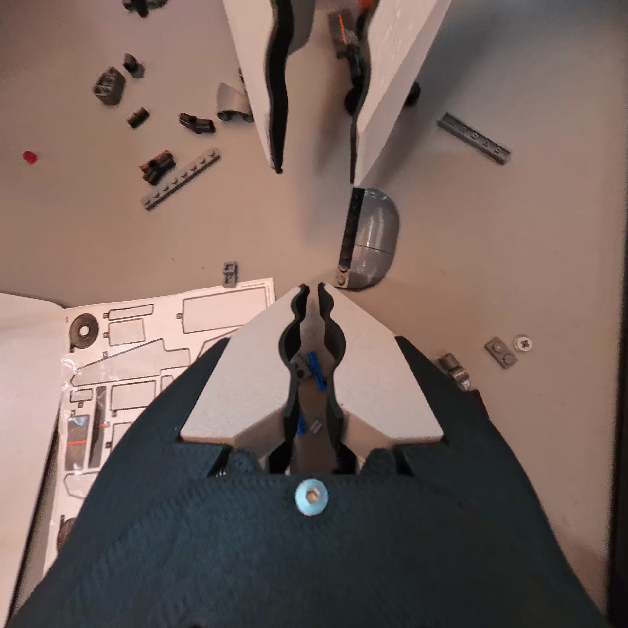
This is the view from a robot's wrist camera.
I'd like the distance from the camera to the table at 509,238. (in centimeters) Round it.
I'd say 15 centimeters.

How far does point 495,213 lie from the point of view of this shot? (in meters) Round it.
Estimated at 0.16 meters.

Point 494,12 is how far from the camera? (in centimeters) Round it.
Maybe 17 centimeters.

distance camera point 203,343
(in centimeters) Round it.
17 centimeters from the camera.

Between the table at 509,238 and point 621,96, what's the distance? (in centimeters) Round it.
11 centimeters

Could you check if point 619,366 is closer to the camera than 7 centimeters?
No.

